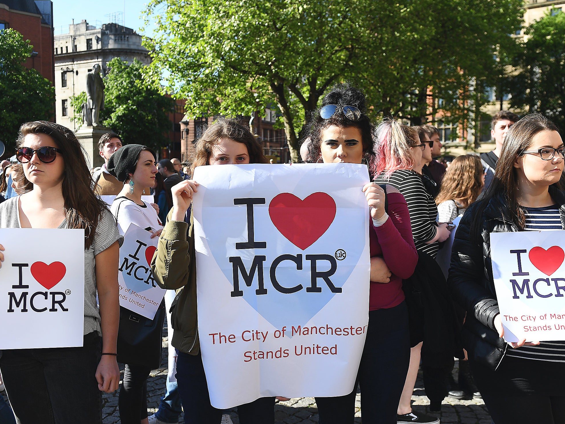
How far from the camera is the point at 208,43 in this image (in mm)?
18555

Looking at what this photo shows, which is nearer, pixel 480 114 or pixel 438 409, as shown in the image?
pixel 438 409

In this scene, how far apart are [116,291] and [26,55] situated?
4090 cm

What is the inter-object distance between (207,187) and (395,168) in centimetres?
180

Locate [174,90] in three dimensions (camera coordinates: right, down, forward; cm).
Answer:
(-435, -489, 2075)

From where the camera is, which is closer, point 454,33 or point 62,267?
point 62,267

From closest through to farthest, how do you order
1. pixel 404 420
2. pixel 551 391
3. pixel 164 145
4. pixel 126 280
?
pixel 551 391 < pixel 126 280 < pixel 404 420 < pixel 164 145

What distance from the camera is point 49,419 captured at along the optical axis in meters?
2.35

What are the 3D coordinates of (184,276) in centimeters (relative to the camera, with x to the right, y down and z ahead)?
(-43, 28, 228)

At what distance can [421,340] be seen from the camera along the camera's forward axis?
247 cm

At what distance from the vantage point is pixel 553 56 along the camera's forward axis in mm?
34830

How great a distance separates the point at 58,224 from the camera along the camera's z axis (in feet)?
7.93

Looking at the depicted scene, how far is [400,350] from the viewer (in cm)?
236

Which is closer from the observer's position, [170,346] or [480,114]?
[170,346]

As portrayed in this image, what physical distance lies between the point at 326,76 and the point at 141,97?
28.9m

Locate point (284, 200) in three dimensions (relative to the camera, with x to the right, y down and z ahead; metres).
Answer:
(0.01, -0.06, 2.40)

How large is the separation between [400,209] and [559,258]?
28.9 inches

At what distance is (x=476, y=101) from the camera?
81.8 feet

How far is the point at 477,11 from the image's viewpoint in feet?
76.1

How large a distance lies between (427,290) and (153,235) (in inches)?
74.2

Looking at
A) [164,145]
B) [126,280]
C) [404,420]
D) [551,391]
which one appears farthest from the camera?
[164,145]

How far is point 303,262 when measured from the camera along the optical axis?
7.76 feet

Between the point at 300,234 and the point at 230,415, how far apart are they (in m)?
2.51
